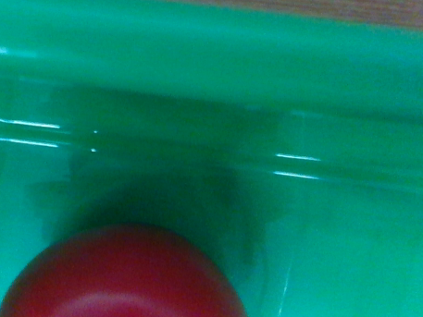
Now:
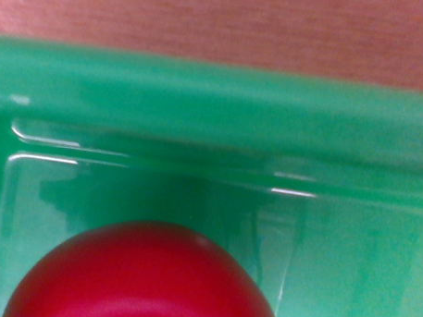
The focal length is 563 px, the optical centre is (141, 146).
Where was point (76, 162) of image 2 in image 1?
[56, 145]
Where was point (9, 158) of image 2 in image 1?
out of view
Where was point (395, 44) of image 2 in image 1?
[393, 15]
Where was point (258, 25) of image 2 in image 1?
out of view
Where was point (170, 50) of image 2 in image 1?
hidden
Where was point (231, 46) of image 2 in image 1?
hidden
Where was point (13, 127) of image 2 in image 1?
out of view
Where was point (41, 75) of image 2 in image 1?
out of view
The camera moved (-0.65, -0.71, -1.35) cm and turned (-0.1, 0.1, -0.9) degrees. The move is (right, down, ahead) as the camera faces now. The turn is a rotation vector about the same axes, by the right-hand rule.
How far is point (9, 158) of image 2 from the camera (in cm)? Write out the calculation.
Match in image 1: out of view, so can't triangulate
Estimated depth: about 21.8 cm
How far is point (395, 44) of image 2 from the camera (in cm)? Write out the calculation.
Match in image 1: (393, 15)
Lens distortion: small
Corrected for the turn = (393, 15) rotated by (0.1, -0.1, 0.9) degrees = (394, 18)
Shift in y = 18 - 44 = -26 px
Pixels from centre = 18 - 146 = -128 px
Depth = (focal length * move down - pixels from centre * move ahead) / shift = (563 * (-0.71) - (-128) * (-1.35)) / (-26) = (-399.73 - 172.8) / (-26) = -572.53 / (-26) = 22.0 cm
